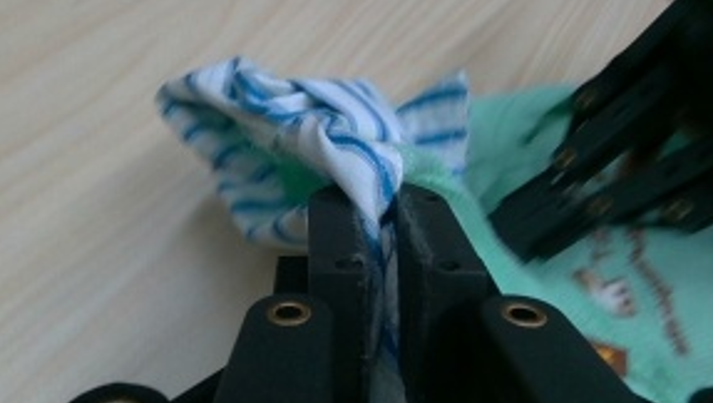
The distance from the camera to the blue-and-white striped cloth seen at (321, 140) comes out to 104 millimeters.
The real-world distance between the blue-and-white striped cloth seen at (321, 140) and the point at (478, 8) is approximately 247 millimeters.
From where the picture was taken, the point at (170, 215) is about 207 millimeters away.
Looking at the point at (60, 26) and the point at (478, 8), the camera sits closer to the point at (60, 26).
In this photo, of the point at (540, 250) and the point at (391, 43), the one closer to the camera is the point at (540, 250).
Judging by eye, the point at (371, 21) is 292 millimeters from the camera.
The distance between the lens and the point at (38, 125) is 217 millimeters.
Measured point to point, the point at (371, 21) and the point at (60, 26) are 157 millimeters apart.
